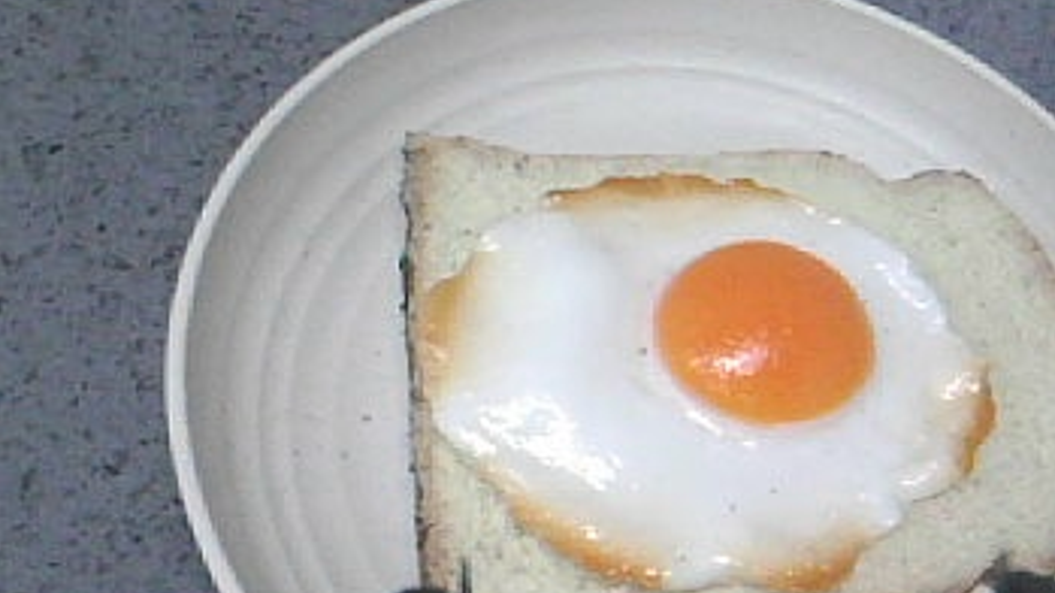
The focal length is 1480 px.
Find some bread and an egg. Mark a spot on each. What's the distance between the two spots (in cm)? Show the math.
Bread: pixel (1017, 509), depth ≈ 28.0 cm
Egg: pixel (702, 379), depth ≈ 27.0 cm
Gap across the image ≈ 6.4 cm
Depth gap = 28.0 − 27.0 = 1.0 cm
Straight-line distance = √(gap across the image² + depth gap²) = √(6.4² + 1.0²) = 6.5 cm
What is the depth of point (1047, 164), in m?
0.32
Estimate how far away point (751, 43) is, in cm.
33.0
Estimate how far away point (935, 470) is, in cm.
27.6
